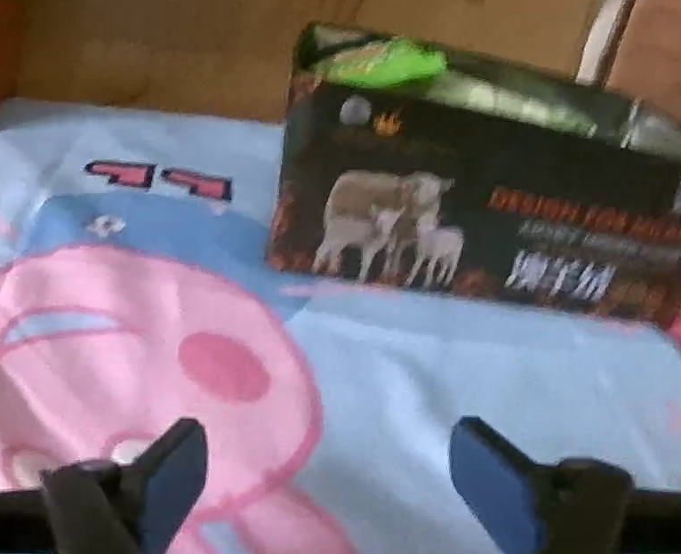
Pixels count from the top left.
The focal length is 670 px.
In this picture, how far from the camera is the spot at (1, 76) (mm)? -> 358 mm
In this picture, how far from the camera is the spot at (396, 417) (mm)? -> 210 mm
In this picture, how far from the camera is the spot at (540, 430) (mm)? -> 216 mm
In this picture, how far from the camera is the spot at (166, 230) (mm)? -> 276 mm
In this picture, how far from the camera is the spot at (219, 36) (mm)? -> 416 mm
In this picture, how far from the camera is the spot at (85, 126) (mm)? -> 354 mm
